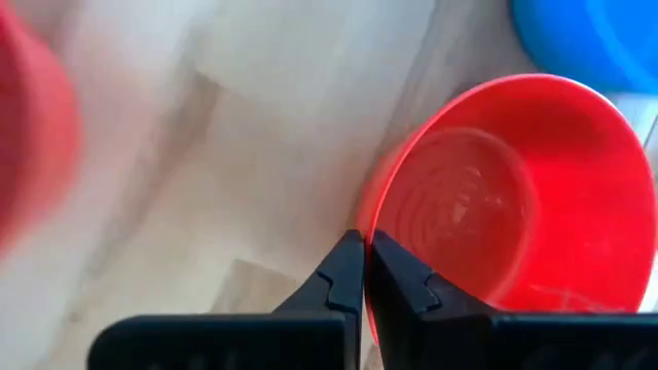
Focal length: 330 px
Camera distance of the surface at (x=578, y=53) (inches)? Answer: The surface at (x=578, y=53) sits about 5.3 inches away.
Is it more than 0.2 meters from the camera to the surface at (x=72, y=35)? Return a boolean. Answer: False
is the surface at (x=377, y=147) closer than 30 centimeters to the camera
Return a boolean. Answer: True
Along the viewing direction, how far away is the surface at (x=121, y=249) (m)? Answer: I'd estimate 0.125 meters.
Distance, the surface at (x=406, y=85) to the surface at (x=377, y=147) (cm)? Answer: They're about 3.0 centimeters apart.
